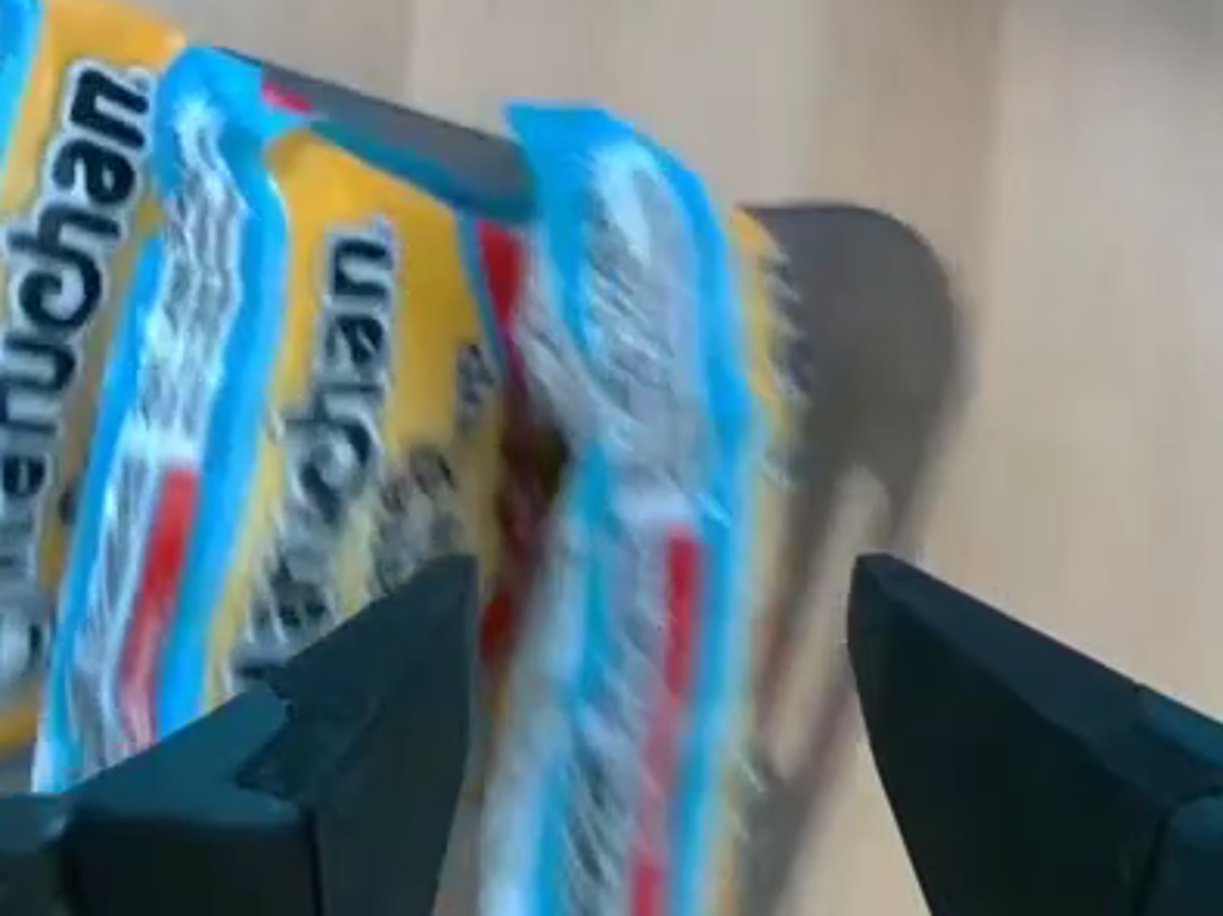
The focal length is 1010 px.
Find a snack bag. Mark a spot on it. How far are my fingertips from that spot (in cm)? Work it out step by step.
Where the fingertips would meet: pixel (660, 593), depth ≈ 11.0 cm
Snack bag: pixel (293, 464), depth ≈ 13.1 cm
Ahead = object depth - fingertip depth = 13.1 - 11.0 = 2.1 cm
Right of the fingertips ≈ -4.6 cm
Down from the fingertips ≈ -1.3 cm
Distance = √(ahead² + right² + down²) = √(2.1² + (-4.6)² + (-1.3)²) = 5.2 cm
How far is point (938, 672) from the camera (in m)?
0.084
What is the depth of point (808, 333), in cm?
24.4
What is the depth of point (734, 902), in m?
0.249
